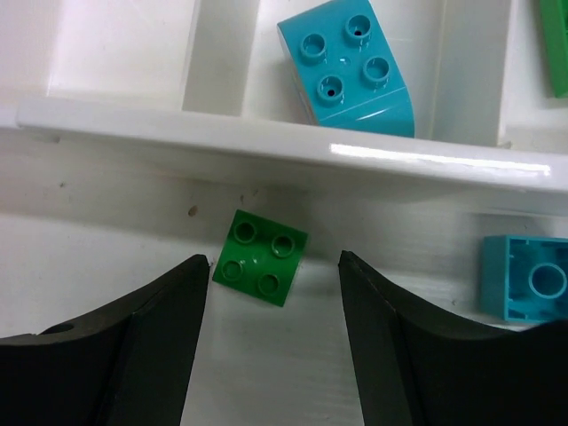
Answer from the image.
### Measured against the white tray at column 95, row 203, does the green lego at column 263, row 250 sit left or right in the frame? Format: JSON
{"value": "right"}

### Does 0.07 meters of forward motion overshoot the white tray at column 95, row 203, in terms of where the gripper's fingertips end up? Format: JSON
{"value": true}

